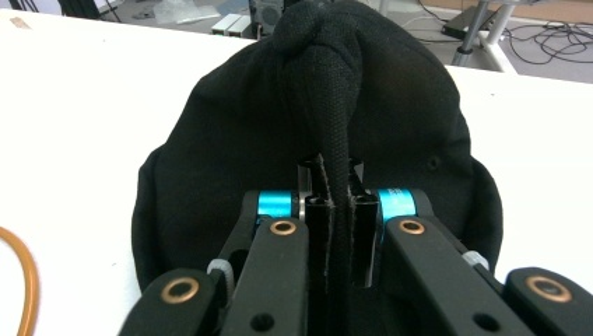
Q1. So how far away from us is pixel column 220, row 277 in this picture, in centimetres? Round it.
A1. 6 cm

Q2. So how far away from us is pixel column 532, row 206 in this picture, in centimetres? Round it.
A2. 18 cm

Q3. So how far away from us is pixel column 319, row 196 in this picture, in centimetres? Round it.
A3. 9 cm

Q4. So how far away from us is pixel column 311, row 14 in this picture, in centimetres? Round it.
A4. 10 cm

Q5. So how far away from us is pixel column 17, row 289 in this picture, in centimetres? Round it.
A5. 15 cm

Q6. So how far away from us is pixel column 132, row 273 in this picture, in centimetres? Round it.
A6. 15 cm

